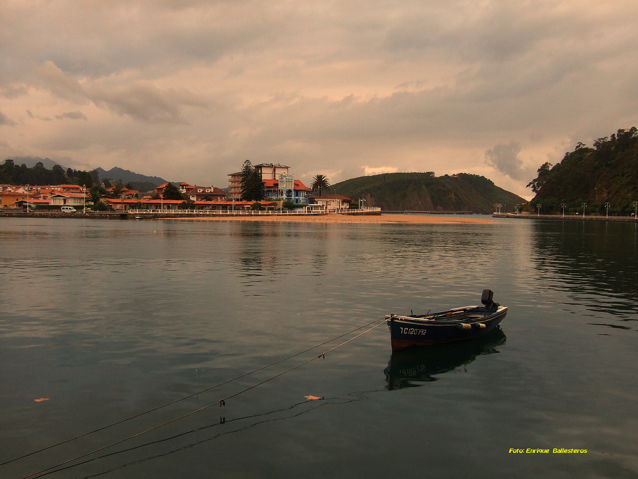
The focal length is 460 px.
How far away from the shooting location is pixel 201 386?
39.6 ft

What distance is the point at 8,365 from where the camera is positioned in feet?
44.3

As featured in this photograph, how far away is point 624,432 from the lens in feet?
33.4

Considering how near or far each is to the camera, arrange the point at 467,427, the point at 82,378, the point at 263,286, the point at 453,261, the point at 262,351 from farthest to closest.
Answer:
1. the point at 453,261
2. the point at 263,286
3. the point at 262,351
4. the point at 82,378
5. the point at 467,427

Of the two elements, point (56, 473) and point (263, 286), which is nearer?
point (56, 473)

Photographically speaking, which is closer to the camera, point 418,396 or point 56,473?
point 56,473

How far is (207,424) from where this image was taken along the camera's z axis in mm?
10227

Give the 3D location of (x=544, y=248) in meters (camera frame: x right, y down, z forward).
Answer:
(27.79, 1.12, 56.16)

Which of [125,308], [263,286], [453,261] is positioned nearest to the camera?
[125,308]

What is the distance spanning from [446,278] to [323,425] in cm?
2236

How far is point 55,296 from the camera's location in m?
23.5

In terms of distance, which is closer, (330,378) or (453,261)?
(330,378)

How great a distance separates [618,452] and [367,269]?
2598 cm

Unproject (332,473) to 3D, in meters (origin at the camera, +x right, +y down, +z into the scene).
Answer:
(0.24, 4.37, 8.55)

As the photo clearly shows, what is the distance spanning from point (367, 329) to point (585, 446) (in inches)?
362

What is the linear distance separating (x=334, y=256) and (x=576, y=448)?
3490 centimetres

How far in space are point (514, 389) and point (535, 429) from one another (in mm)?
2243

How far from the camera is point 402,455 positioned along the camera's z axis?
9148mm

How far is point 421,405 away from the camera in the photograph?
1142 cm

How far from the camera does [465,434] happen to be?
10008 mm

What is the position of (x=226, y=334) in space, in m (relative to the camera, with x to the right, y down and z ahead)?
(-3.47, 3.57, 17.12)

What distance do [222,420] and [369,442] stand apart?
11.1 ft

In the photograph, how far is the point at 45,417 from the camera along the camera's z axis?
10.3 meters
